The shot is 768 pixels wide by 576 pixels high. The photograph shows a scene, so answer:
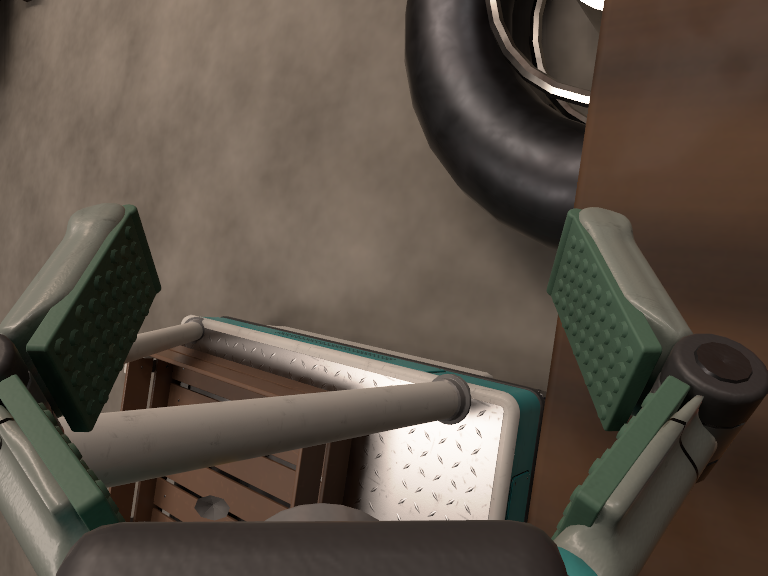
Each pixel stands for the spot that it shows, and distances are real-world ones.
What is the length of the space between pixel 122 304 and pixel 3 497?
0.046m

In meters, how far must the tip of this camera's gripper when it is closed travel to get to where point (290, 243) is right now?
1.322

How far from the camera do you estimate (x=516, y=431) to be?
80.5cm

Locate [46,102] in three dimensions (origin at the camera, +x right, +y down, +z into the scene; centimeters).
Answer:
(-140.4, -77.2, 236.1)

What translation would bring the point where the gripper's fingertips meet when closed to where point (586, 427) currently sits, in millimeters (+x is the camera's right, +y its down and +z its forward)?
(70, 53, 40)

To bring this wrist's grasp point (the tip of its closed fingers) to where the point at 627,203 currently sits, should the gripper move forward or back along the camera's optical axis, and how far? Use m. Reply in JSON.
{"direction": "forward", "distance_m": 0.039}

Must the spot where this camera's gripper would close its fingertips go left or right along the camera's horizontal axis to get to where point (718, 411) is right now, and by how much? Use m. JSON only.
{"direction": "right", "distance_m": 0.060}

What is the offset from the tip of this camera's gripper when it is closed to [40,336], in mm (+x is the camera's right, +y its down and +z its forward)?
(-51, 18, -41)

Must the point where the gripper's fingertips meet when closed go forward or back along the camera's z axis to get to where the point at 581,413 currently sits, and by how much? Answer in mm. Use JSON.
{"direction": "forward", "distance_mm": 42}

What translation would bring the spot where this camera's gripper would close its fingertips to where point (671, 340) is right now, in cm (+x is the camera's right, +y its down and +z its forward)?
(5.7, 1.9, -3.6)

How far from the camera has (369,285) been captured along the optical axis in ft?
4.176

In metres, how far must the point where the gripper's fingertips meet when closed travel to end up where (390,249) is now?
1.114

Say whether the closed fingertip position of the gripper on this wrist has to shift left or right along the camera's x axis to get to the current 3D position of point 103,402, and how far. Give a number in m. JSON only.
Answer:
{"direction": "left", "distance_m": 0.048}

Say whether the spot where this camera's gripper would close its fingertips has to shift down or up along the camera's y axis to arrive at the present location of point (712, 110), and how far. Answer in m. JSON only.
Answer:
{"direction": "up", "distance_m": 0.041}

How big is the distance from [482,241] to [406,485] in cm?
48.6

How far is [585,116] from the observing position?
99.3 cm

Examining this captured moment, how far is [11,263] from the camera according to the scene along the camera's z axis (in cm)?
243.5

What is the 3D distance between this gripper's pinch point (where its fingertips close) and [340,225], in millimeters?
1215

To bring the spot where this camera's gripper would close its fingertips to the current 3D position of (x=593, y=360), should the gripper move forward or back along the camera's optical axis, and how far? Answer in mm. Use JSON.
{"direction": "back", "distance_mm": 21}

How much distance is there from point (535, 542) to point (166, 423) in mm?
466
